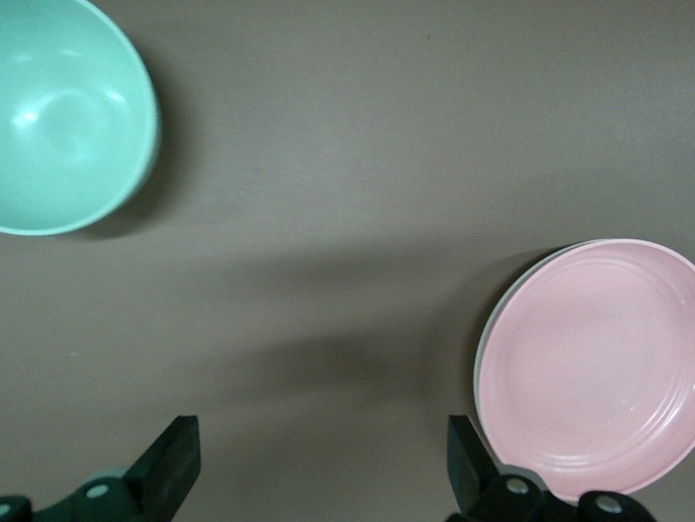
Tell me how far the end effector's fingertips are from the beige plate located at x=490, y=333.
171 millimetres
